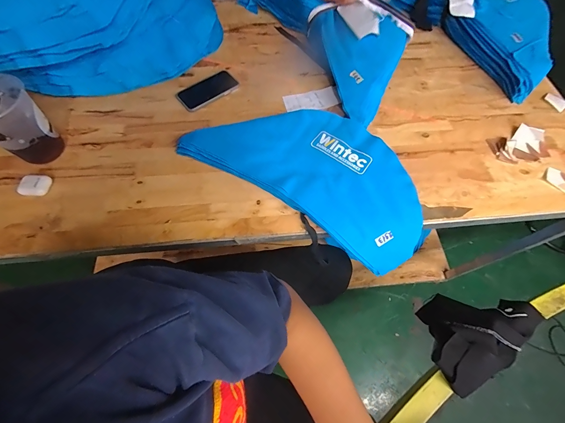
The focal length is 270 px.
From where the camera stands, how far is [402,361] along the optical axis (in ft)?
3.69

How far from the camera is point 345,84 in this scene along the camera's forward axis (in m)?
0.61

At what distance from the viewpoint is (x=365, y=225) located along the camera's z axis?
0.51 meters

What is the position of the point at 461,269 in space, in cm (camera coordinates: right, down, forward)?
(70.0, 22.6, 106.8)

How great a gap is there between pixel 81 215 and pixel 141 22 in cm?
41.4

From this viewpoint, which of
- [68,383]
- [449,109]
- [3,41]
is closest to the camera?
[68,383]

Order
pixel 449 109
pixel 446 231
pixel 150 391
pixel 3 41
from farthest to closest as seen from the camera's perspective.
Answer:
1. pixel 446 231
2. pixel 449 109
3. pixel 3 41
4. pixel 150 391

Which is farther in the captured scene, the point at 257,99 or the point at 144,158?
the point at 257,99

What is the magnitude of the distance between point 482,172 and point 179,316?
66.0 cm

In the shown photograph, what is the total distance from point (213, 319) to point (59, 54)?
0.60m

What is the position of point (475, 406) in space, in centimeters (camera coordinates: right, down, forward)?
(76.2, 77.3, 108.1)

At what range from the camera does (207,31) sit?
701 mm

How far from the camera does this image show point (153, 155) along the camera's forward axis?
0.59 metres

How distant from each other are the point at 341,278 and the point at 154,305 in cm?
52.9

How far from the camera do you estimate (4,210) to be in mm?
520

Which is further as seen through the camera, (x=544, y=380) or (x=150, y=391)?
(x=544, y=380)

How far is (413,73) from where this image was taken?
0.73m

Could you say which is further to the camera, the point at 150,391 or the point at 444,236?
the point at 444,236

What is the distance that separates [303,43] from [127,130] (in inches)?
20.57

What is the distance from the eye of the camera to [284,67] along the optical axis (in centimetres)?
73.3

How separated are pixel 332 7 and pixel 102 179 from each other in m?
0.69

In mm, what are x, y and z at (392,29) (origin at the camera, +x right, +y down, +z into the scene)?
(258, -429, 644)

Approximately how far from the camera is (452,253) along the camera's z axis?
4.604ft
